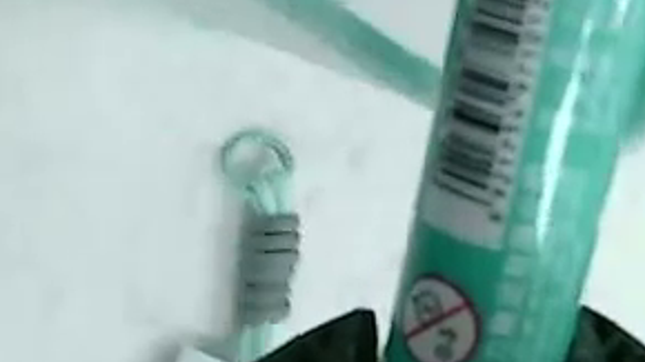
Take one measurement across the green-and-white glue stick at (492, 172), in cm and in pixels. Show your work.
True span ≈ 2.1 cm
Endpoints: (428, 158), (604, 198)
Span in pixels = √((604 - 428)² + (198 - 158)²) = 180 px
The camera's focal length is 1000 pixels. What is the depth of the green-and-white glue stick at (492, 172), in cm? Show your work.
Depth = focal length × true span / span in pixels = 1000 × 2.1 / 180 = 11.7 cm
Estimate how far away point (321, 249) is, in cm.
37.7
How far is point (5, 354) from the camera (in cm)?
30.2
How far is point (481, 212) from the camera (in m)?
0.116
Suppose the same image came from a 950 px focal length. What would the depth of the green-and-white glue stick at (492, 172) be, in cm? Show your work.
Depth = focal length × true span / span in pixels = 950 × 2.1 / 180 = 11.1 cm
